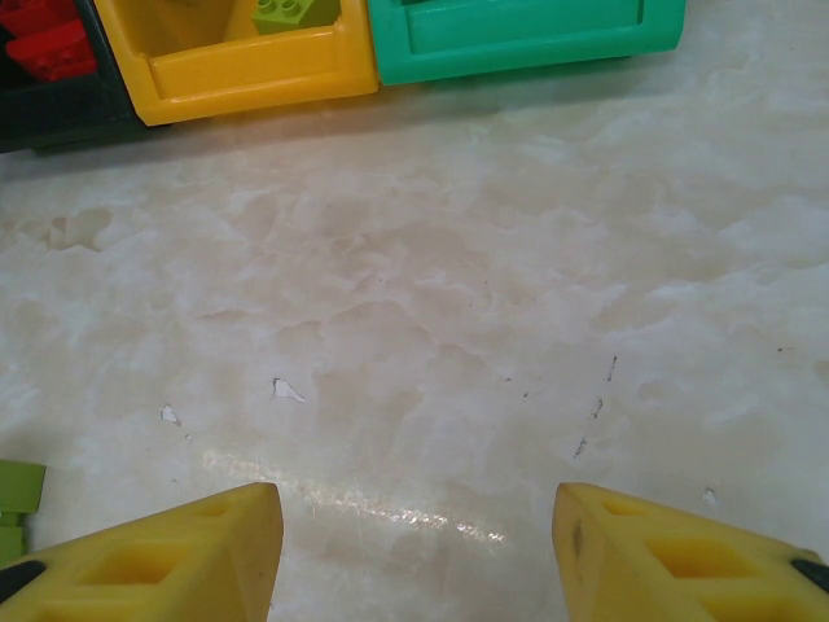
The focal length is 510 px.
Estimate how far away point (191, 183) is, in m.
0.263
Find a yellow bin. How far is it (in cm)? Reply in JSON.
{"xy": [194, 58], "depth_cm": 22.6}
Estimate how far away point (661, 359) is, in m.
0.175
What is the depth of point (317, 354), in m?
0.206
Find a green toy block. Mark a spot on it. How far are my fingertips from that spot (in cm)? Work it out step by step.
Where the fingertips would meet: at (418, 509), depth ~ 9.3 cm
Green toy block: at (21, 478), depth ~ 20.4 cm
Ahead = object depth - fingertip depth = 20.4 - 9.3 = 11.1 cm
Right of the fingertips ~ -16.0 cm
Down from the fingertips ~ 3.0 cm
Straight-line distance = sqrt(ahead**2 + right**2 + down**2) = sqrt(11.1**2 + (-16.0)**2 + 3.0**2) = 19.7 cm
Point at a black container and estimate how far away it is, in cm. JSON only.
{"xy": [82, 109], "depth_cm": 24.9}
